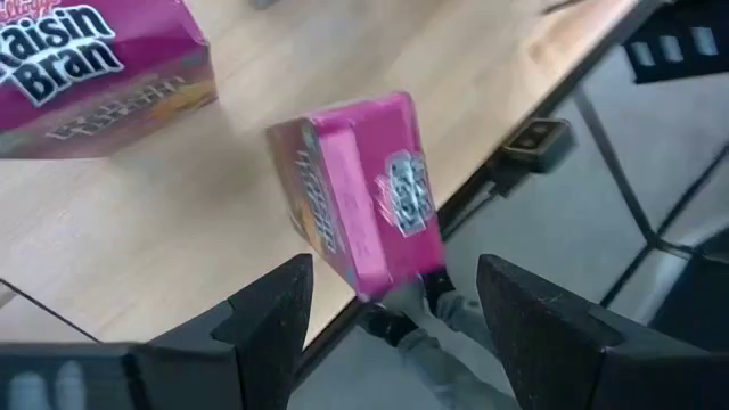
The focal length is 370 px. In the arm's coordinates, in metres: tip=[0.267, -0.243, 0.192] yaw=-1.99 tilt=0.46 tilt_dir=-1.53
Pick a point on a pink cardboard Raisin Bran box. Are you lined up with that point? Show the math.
Pink cardboard Raisin Bran box: pixel (347, 149)
Going straight down, the gripper lands at: (359, 248)
Offset right in the picture: about -0.004 m
Offset up in the picture: about 0.036 m
Picture right, in the arm's axes = (cos(yaw), sin(yaw)) = (cos(-1.99), sin(-1.99)) = (-0.407, -0.913)
Picture up, in the arm's axes = (-sin(yaw), cos(yaw)) = (0.913, -0.407)
Move = offset right * picture right + offset up * picture up = -0.004 * (-0.407, -0.913) + 0.036 * (0.913, -0.407) = (0.034, -0.011) m
New position = tip + move = (0.267, -0.243) + (0.034, -0.011) = (0.301, -0.254) m
Length of the move = sqrt(0.034^2 + (-0.011)^2) = 0.036 m
Lined up (within 0.02 m)? 0.036 >= 0.02, so no
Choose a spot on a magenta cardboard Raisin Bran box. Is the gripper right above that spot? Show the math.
Magenta cardboard Raisin Bran box: pixel (107, 70)
Going straight down, the gripper lands at: (359, 248)
Offset right in the picture: about -0.074 m
Offset up in the picture: about 0.059 m
Picture right, in the arm's axes = (cos(yaw), sin(yaw)) = (cos(-1.99), sin(-1.99)) = (-0.407, -0.913)
Picture up, in the arm's axes = (-sin(yaw), cos(yaw)) = (0.913, -0.407)
Move = offset right * picture right + offset up * picture up = -0.074 * (-0.407, -0.913) + 0.059 * (0.913, -0.407) = (0.084, 0.044) m
New position = tip + move = (0.267, -0.243) + (0.084, 0.044) = (0.351, -0.199) m
Length of the move = sqrt(0.084^2 + 0.044^2) = 0.095 m
Lined up (within 0.02 m)? 0.095 >= 0.02, so no
